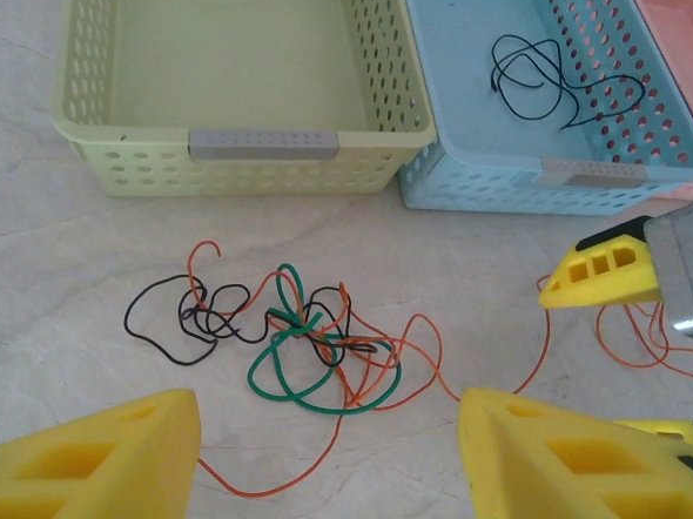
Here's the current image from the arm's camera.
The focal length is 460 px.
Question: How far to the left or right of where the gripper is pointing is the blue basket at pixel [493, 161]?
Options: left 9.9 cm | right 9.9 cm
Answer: right 9.9 cm

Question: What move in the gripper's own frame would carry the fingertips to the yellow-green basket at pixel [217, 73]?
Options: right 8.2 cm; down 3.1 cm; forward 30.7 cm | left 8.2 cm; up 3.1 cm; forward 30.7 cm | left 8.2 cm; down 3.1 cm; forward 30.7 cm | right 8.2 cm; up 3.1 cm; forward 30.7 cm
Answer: left 8.2 cm; up 3.1 cm; forward 30.7 cm

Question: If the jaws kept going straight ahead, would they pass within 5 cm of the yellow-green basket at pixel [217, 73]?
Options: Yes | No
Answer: No

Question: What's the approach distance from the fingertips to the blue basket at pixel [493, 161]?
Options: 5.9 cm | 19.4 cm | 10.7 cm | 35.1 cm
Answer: 19.4 cm

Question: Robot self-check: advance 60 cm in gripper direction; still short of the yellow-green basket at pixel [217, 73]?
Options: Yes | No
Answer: No

